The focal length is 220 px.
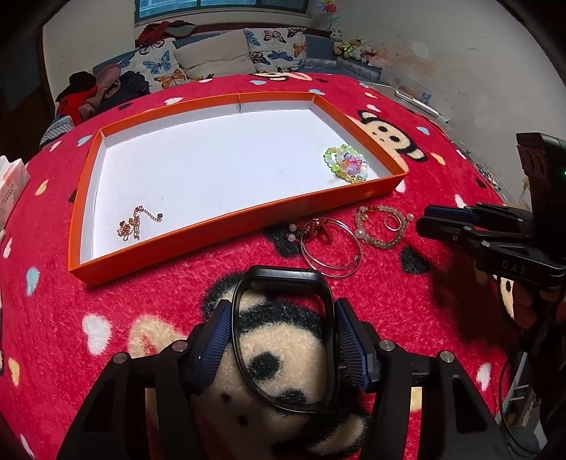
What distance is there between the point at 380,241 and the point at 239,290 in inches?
4.73

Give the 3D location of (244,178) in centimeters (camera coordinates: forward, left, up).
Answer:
(18.3, 3.4, 5.9)

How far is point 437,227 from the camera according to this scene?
0.481 feet

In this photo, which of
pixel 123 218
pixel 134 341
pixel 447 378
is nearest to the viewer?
pixel 447 378

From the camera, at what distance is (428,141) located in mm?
309

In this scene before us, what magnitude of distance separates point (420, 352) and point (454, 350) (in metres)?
0.04

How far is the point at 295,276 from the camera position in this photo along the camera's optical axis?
12.0 cm

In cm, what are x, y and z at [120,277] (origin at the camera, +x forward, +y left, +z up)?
(12.1, 11.6, -2.3)

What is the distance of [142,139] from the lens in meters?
0.19

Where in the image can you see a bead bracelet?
(384,226)

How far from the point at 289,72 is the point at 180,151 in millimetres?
1820

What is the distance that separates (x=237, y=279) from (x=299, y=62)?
2089 mm

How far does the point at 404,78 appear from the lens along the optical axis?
3.979ft

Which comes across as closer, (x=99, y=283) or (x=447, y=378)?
(x=447, y=378)

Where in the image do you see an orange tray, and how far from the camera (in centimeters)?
(226, 226), 13.4 centimeters

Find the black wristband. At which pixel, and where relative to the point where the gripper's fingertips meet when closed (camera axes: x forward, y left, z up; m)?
(283, 333), offset (-0.007, 0.000, -0.017)

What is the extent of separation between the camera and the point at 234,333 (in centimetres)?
11.3

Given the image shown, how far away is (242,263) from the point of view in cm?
14.3

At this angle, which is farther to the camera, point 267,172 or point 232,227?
point 267,172

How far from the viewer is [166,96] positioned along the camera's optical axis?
0.895ft

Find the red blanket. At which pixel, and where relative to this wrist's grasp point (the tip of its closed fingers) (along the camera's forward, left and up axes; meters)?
(142, 301), offset (-0.013, 0.093, -0.001)
